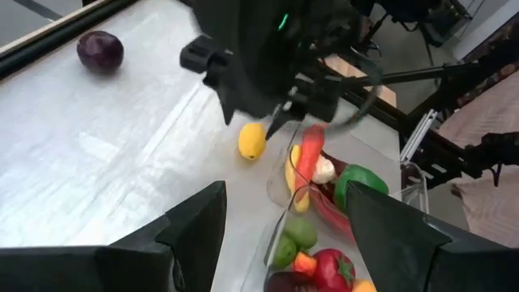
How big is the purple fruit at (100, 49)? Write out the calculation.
Physical size ≈ 6.5 cm
Edges: (100, 31), (100, 73)
Size in the image = 73 - 31 = 42 px
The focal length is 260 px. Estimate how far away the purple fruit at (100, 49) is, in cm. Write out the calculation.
Depth = focal length × physical size / size in the image = 260 × 6.5 / 42 = 40.2 cm
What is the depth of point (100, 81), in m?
0.435
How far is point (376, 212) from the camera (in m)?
0.081
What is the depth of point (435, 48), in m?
3.969
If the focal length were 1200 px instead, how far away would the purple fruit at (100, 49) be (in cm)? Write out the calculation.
Depth = focal length × physical size / size in the image = 1200 × 6.5 / 42 = 185.7 cm
